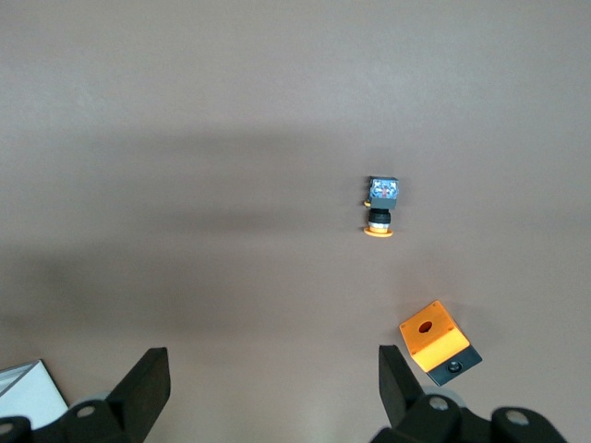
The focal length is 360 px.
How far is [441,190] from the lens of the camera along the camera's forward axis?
1.577 feet

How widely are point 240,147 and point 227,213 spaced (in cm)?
9.5

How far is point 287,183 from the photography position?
48.9cm

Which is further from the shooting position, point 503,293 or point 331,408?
point 331,408

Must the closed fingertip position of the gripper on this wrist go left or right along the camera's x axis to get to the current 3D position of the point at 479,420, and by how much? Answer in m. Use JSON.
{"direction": "right", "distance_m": 0.065}

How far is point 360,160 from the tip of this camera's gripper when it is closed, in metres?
0.35

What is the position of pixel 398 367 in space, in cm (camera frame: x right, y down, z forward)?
(3.6, 5.2, 12.8)

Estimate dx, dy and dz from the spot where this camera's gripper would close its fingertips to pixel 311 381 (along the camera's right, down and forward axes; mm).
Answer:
(34, 201, 420)

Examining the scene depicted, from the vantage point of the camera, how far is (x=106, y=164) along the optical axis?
1.614 ft

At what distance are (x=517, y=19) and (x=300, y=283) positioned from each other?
1.417 ft

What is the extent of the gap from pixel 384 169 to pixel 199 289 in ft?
1.06

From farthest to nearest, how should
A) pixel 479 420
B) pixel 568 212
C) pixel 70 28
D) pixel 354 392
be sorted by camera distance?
1. pixel 354 392
2. pixel 568 212
3. pixel 70 28
4. pixel 479 420

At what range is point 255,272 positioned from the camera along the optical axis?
53.0cm

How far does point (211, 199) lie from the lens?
50.0 centimetres

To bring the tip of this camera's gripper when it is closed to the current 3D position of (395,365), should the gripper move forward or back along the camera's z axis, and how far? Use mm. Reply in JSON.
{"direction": "back", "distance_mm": 35}

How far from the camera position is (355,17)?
1.390 feet

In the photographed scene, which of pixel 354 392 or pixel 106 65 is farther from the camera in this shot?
pixel 354 392

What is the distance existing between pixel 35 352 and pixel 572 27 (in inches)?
35.25

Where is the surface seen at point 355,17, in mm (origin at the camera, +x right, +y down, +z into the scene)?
(69, -246, 423)

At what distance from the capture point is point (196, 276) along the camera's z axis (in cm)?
53.5

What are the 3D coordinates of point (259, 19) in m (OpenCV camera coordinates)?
(-0.046, -0.246, 0.429)

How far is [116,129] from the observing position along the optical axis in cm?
47.7

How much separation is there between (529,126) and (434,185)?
13.6 centimetres

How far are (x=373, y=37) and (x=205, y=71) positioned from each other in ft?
0.70

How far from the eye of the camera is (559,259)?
501mm

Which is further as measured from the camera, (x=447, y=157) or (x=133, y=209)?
(x=133, y=209)

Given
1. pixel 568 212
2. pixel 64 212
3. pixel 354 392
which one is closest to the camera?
pixel 568 212
